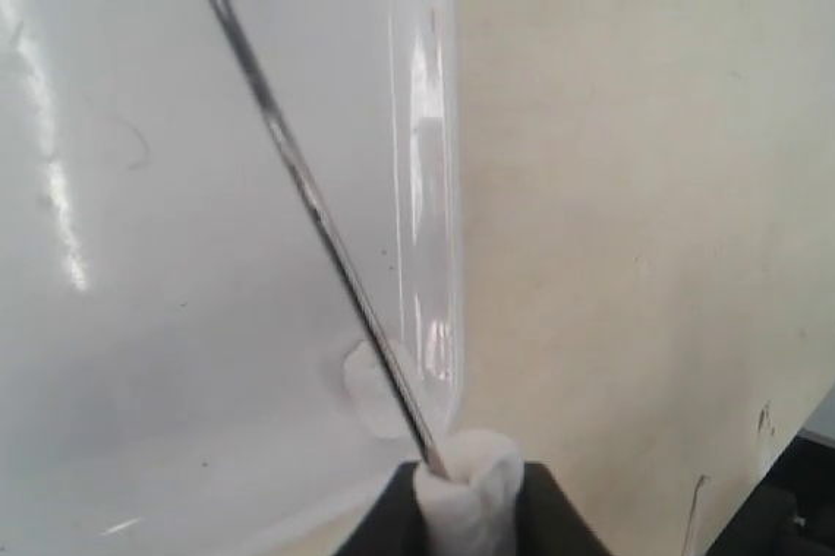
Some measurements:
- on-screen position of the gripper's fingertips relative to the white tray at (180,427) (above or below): Below
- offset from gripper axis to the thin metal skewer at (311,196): Left by 4.3 centimeters, then up by 3.5 centimeters
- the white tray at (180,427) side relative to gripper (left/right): Left
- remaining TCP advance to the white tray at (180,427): 5.2 centimeters
